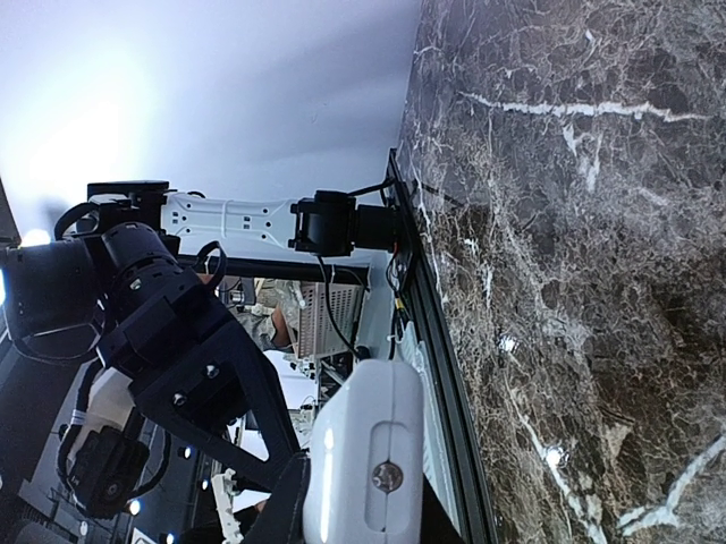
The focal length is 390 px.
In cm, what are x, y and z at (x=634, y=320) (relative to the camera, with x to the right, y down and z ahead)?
(11.0, 1.9, 12.4)

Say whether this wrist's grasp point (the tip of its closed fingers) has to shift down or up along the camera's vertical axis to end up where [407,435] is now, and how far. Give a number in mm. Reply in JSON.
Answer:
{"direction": "up", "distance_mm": 24}

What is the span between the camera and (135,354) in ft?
0.520

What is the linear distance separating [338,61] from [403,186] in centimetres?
23.9

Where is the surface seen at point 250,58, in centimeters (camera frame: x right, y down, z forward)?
(-17.1, -35.8, 56.7)

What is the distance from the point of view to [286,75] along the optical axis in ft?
1.932

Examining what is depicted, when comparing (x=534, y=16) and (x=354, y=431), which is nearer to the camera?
(x=354, y=431)

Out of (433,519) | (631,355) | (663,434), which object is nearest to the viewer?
(433,519)

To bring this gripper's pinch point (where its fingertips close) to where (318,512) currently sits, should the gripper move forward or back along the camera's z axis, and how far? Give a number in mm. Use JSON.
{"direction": "back", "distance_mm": 35}

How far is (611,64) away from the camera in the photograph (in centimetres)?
13.1

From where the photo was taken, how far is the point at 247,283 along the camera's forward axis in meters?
1.036

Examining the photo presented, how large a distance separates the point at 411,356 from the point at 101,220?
1.147ft

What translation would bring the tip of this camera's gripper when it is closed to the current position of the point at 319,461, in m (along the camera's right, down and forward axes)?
(-0.007, -0.016, -0.026)

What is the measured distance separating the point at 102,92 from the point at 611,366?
82.6 centimetres

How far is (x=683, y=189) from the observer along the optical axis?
0.327 feet

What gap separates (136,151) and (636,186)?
0.790m

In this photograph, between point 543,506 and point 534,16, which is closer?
point 543,506

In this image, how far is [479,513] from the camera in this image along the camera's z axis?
0.226m

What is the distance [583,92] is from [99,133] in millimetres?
804

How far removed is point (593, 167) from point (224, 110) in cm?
63.0

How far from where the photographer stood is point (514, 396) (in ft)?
0.698

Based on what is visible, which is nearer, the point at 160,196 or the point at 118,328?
the point at 118,328

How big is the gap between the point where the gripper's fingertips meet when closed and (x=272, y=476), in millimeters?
80

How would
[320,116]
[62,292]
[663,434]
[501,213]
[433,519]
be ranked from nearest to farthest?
[433,519], [663,434], [62,292], [501,213], [320,116]

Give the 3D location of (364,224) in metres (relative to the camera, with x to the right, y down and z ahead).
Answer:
(0.017, -0.065, 0.528)

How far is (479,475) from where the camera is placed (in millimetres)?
241

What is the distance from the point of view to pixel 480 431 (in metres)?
0.250
